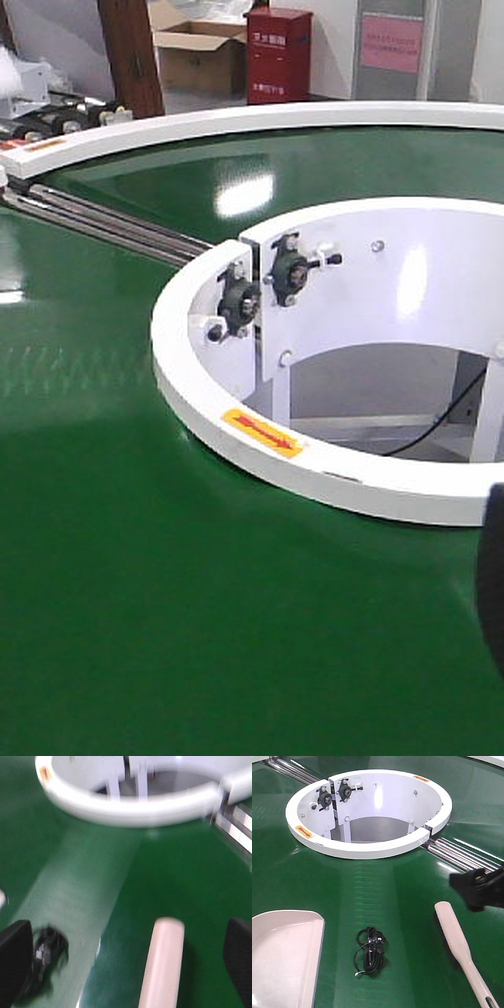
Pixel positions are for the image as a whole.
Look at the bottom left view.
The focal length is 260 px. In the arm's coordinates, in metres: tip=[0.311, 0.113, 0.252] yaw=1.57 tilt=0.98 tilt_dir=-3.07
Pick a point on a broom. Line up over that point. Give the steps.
Broom: at (163, 961)
Going straight down, the gripper lands at: (142, 1003)
Gap right in the picture ~ 0.025 m
Gap up in the picture ~ 0.043 m
Picture right, in the arm's axes = (cos(yaw), sin(yaw)) = (cos(1.57), sin(1.57)) = (0.001, 1.000)
Picture up, in the arm's axes = (-sin(yaw), cos(yaw)) = (-1.000, 0.001)
Move = gap right * picture right + gap up * picture up = 0.025 * (0.001, 1.000) + 0.043 * (-1.000, 0.001) = (-0.043, 0.025) m
New position = tip + move = (0.311, 0.113) + (-0.043, 0.025) = (0.268, 0.138) m
Distance to move = sqrt((-0.043)**2 + 0.025**2) = 0.050 m
Lined up before the move (within 0.02 m)? 0.050 >= 0.02, so no
